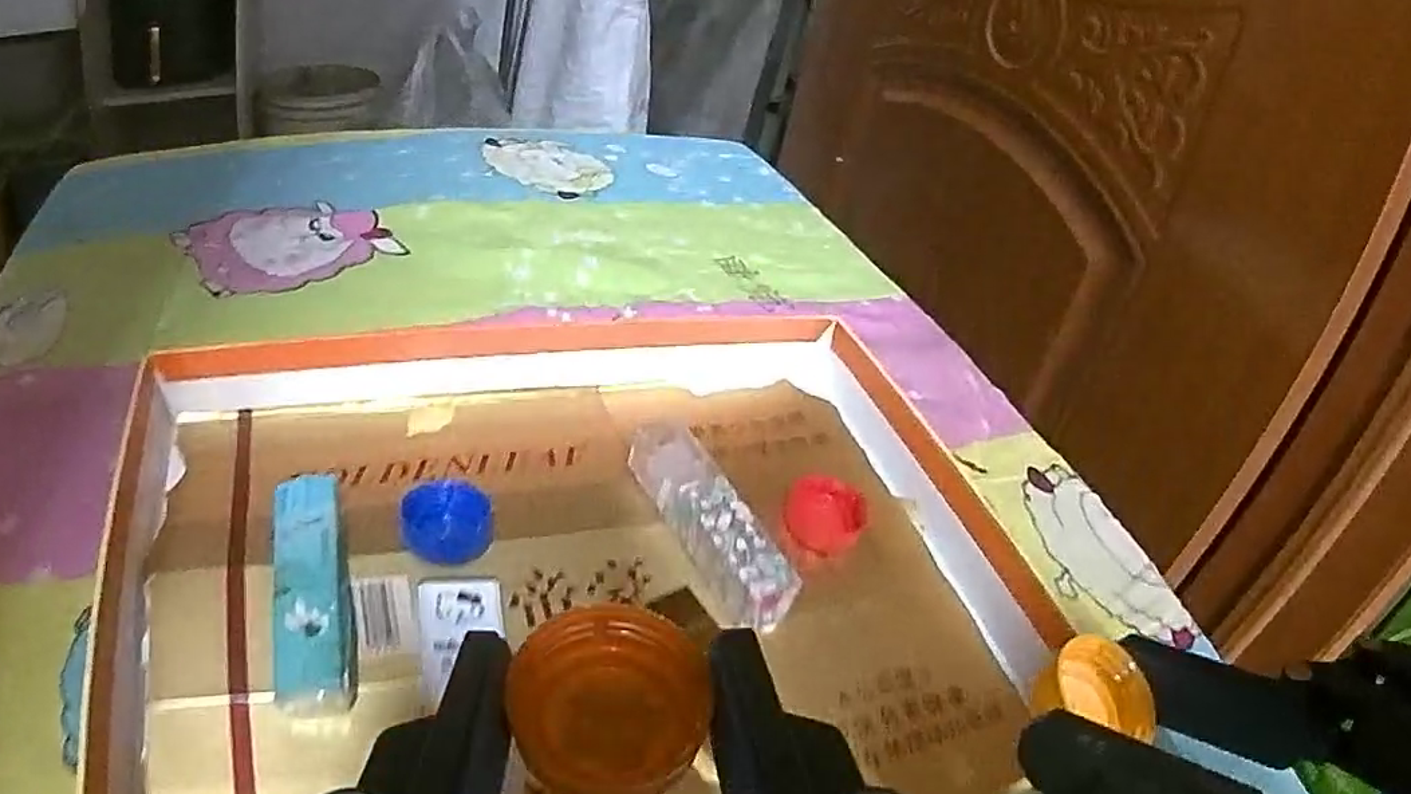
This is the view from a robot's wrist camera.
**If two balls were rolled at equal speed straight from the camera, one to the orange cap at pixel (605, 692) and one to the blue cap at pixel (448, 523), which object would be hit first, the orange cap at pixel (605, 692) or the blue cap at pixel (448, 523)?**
The orange cap

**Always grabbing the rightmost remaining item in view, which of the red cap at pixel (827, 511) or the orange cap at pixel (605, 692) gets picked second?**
The orange cap

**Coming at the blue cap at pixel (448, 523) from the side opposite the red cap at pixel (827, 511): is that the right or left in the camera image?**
Left

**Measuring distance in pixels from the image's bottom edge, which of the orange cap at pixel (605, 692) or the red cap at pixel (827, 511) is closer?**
The orange cap

